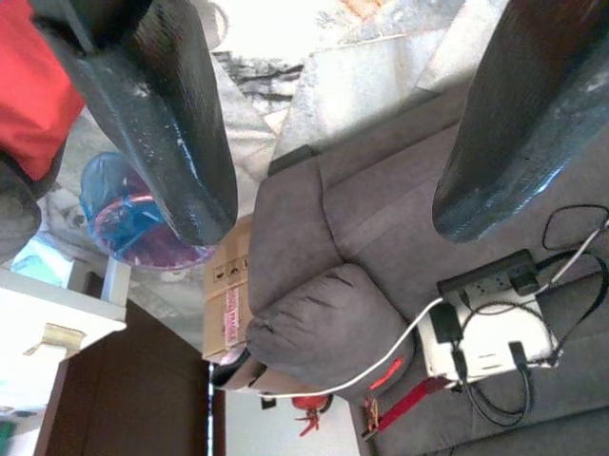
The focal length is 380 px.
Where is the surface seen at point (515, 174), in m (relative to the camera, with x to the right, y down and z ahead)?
(0.037, -0.010, 0.066)

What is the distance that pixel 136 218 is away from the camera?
2.802 feet

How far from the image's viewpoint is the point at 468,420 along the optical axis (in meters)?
0.986

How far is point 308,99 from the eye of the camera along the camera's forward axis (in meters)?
0.944

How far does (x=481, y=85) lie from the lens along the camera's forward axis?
7.6 centimetres

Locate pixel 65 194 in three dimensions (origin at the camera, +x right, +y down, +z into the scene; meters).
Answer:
(-0.704, -0.111, 1.081)

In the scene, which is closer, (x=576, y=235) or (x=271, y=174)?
(x=576, y=235)

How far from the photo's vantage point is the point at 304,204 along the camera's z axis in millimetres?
889

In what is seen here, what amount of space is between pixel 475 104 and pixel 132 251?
0.973 m

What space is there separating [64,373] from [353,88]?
1193mm

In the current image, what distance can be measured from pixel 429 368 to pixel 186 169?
98.0 cm

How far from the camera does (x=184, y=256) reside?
962 mm

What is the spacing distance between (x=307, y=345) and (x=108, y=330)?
0.615m

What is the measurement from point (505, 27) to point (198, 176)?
0.207ft

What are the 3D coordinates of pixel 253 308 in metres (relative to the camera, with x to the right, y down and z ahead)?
(-0.116, 0.165, 0.811)

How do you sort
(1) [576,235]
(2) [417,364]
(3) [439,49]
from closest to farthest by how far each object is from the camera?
(1) [576,235]
(3) [439,49]
(2) [417,364]

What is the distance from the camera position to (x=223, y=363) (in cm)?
105.5

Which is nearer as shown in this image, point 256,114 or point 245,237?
point 256,114

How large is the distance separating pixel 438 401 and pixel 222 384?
1.884 ft

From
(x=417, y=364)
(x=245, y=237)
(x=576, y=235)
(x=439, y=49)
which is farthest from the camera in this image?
(x=245, y=237)

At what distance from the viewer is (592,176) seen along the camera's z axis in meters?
0.664

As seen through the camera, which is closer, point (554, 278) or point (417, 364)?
point (554, 278)

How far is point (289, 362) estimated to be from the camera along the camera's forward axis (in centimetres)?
75.7
